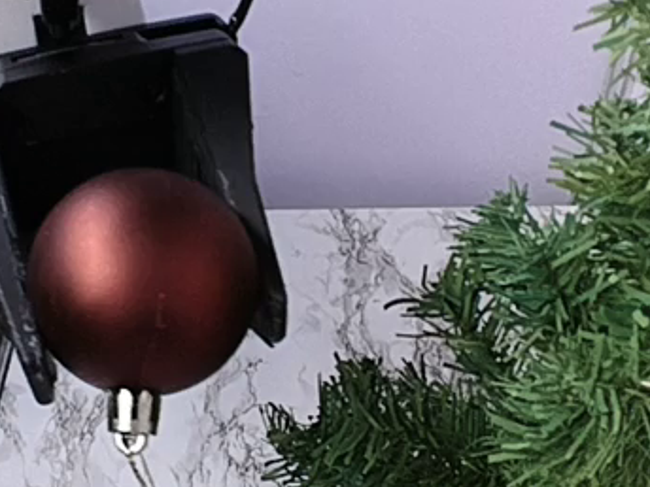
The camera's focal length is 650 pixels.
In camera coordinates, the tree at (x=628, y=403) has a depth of 12.9 cm.
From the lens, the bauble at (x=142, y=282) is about 11.3 cm away.
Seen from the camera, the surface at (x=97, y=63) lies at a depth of 16.1 cm.
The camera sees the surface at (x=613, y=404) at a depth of 12.8 cm.
